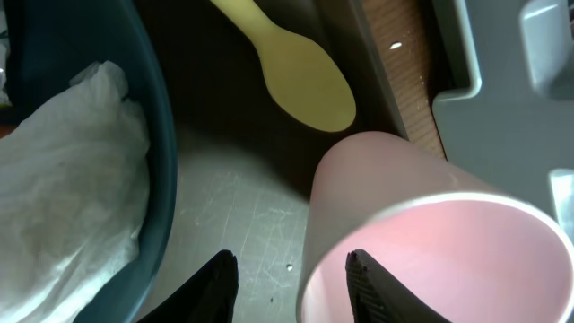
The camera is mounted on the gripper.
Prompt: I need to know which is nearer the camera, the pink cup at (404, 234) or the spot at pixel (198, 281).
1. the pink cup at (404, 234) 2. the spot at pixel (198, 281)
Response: 2. the spot at pixel (198, 281)

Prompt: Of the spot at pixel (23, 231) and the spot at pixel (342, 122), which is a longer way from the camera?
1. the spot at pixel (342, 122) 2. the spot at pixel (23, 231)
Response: 1. the spot at pixel (342, 122)

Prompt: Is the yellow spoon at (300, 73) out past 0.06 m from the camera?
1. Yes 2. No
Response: 1. Yes

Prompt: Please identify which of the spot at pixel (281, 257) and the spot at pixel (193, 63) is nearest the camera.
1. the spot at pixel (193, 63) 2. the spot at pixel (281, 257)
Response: 1. the spot at pixel (193, 63)

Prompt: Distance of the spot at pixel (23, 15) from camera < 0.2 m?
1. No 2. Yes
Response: 2. Yes

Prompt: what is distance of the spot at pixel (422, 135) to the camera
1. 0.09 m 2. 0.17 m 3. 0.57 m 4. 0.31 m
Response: 2. 0.17 m

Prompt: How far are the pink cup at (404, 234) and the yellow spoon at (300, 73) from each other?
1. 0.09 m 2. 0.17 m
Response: 1. 0.09 m

